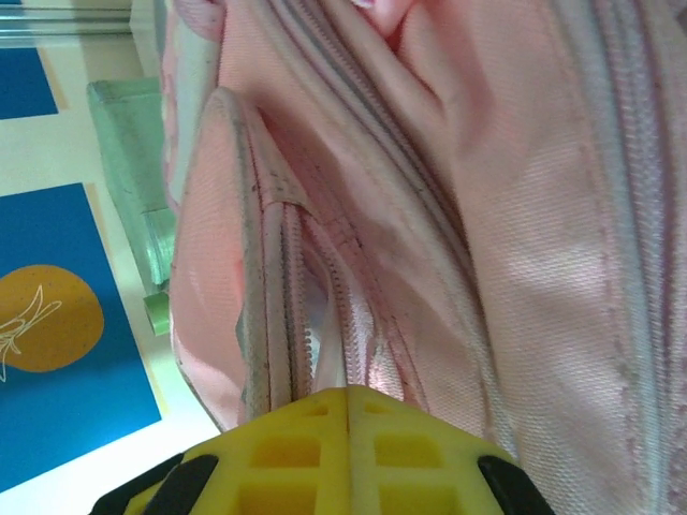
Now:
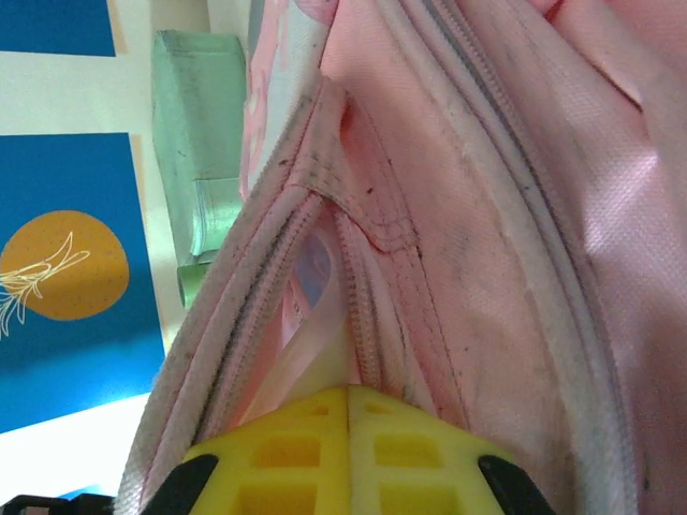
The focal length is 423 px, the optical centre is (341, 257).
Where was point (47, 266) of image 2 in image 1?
[21, 322]
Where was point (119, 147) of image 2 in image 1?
[75, 197]
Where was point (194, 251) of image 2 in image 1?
[156, 280]
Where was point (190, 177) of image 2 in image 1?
[138, 211]
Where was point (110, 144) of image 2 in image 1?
[66, 196]
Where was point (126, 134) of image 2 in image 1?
[80, 184]
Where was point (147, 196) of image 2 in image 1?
[110, 239]
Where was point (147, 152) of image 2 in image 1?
[103, 198]
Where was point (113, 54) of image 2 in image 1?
[55, 111]
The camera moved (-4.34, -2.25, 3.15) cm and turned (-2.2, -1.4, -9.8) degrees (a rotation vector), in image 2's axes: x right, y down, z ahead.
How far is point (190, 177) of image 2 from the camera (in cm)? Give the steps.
Same point in image 1: (138, 211)
Lens distortion: small
Without the rotation = (138, 211) rotated by (2.2, 1.4, 9.8) degrees = (161, 162)
Parallax in x = 161 − 190 = -29 px
Pixels from centre = 161 − 341 = -180 px
Depth = (focal length × move right − pixels from centre × move ahead) ÷ parallax = (423 × (-4.34) − (-180) × 3.15) ÷ (-29) = (-1835.82 − (-567)) ÷ (-29) = -1268.82 ÷ (-29) = 43.8 cm
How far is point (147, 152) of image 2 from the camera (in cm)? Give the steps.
Same point in image 1: (103, 198)
Lens distortion: small
Without the rotation = (103, 198) rotated by (2.2, 1.4, 9.8) degrees = (129, 144)
Parallax in x = 129 − 147 = -18 px
Pixels from centre = 129 − 341 = -212 px
Depth = (focal length × move right − pixels from centre × move ahead) ÷ parallax = (423 × (-4.34) − (-212) × 3.15) ÷ (-18) = (-1835.82 − (-667.8)) ÷ (-18) = -1168.02 ÷ (-18) = 64.9 cm
